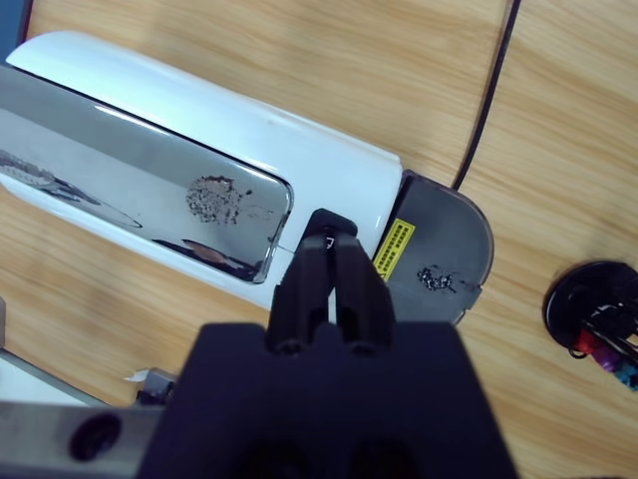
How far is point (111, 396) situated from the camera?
0.458 meters

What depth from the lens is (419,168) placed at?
12.55 inches

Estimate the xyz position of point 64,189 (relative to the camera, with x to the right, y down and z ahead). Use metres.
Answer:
(-0.120, -0.029, 0.133)

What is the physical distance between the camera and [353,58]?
0.980ft

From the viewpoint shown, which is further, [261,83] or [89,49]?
[261,83]

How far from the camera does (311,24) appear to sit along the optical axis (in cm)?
29.6

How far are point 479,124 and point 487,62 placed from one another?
0.189 ft

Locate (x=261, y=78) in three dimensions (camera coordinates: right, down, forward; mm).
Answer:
(-70, -186, 314)

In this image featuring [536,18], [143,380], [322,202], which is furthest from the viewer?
[143,380]

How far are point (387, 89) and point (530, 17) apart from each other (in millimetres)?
146

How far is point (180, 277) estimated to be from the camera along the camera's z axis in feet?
1.278

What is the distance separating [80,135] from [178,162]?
4.5 cm

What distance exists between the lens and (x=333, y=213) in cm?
12.4

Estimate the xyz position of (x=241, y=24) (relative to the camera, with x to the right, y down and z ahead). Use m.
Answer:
(-0.089, -0.236, 0.303)

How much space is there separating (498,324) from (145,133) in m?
0.389

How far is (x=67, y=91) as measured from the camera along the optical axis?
125 millimetres

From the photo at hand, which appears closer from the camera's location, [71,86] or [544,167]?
[71,86]

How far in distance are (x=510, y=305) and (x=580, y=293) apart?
7.0 cm

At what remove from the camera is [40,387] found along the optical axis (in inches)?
18.73

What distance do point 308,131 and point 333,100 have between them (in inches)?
7.97

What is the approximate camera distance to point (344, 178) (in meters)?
0.128

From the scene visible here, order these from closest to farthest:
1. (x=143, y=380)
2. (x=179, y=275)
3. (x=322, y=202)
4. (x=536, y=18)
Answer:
(x=322, y=202), (x=536, y=18), (x=179, y=275), (x=143, y=380)

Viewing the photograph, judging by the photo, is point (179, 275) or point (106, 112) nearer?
point (106, 112)
